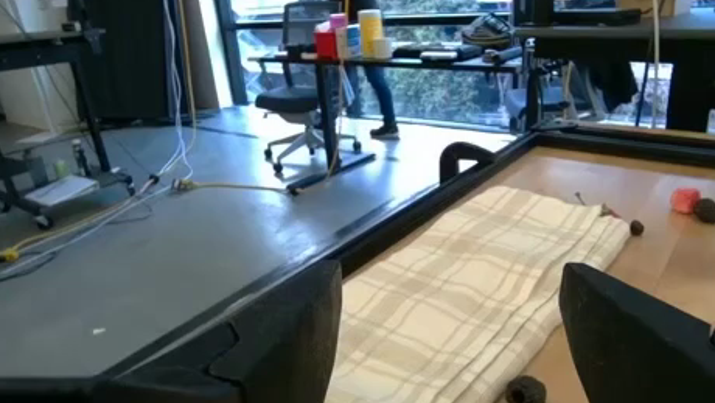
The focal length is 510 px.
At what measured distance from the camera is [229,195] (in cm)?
299.5

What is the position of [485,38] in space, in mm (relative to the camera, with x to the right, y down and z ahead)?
(597, -758, 2278)

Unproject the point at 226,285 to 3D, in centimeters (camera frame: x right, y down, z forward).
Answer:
(-51.9, 33.6, 207.7)

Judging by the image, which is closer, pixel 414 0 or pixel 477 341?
pixel 477 341

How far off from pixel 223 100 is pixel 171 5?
35.47 inches

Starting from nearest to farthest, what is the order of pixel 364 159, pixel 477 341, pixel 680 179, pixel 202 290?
pixel 477 341 → pixel 680 179 → pixel 202 290 → pixel 364 159

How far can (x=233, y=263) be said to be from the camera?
2.237 m

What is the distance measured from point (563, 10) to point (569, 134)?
567 millimetres

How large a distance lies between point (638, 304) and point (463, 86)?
368.8 centimetres

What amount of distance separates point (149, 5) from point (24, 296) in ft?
8.079

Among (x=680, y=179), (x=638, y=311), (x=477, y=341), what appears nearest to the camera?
(x=638, y=311)

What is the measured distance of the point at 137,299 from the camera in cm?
205.4

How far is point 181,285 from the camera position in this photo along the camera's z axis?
2118 millimetres

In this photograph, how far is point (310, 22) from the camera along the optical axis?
3236 mm

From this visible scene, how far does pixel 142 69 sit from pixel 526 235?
13.413ft

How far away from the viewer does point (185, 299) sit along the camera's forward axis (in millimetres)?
2013

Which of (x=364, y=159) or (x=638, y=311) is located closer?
(x=638, y=311)

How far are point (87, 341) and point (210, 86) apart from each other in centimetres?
310.5

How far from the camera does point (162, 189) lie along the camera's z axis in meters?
3.181

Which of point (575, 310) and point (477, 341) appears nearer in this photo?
point (575, 310)

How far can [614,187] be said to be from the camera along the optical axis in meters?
0.590

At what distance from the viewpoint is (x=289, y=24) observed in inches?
128.95

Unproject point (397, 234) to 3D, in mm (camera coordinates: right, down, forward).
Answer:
(42, 34, 521)
